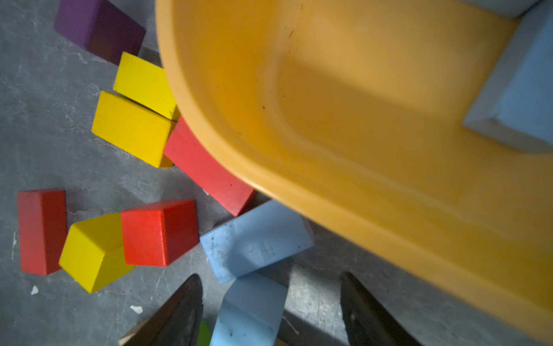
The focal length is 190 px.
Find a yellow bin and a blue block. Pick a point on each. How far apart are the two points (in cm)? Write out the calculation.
Yellow bin: at (325, 94), depth ~ 10.3 cm
Blue block: at (268, 234), depth ~ 10.2 cm
Offset across the image ~ 7.6 cm
Depth offset = 10.3 - 10.2 = 0.1 cm
Distance = sqrt(offset across the image**2 + depth offset**2) = sqrt(7.6**2 + 0.1**2) = 7.6 cm
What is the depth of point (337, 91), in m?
0.101
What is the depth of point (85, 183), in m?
0.154
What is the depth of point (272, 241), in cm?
10.2
